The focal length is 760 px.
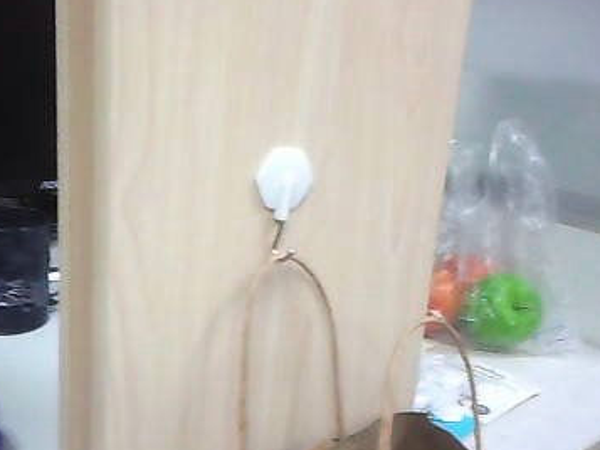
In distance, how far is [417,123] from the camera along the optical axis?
15.85 inches

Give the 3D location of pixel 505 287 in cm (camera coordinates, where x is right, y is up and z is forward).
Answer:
(22.2, -6.9, 85.3)

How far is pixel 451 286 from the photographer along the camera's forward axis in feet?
2.791

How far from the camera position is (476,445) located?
0.600m

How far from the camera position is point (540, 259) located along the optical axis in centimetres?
87.8

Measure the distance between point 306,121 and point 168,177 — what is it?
74mm

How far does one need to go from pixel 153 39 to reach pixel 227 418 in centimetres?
18.9

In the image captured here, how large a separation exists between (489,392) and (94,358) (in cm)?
51.7

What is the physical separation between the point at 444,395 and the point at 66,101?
0.513m

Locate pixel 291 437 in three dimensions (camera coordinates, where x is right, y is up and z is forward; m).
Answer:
(-0.005, -0.114, 0.407)

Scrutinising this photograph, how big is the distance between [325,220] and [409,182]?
0.055m

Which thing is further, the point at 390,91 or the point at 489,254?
the point at 489,254

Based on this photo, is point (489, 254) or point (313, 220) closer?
point (313, 220)

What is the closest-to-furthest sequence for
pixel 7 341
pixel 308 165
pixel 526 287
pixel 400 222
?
pixel 308 165
pixel 400 222
pixel 7 341
pixel 526 287

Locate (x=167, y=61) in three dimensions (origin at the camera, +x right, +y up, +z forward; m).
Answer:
(-0.055, 0.068, 0.314)

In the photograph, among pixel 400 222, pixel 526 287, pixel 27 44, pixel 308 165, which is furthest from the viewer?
pixel 526 287

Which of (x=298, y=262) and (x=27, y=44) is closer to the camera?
(x=298, y=262)

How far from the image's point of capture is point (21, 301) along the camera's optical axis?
65.8cm

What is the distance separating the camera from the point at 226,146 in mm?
340

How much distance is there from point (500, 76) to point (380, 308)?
0.622 meters

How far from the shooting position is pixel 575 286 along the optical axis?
0.910m

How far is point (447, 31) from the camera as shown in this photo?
0.398m

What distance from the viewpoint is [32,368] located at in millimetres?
599
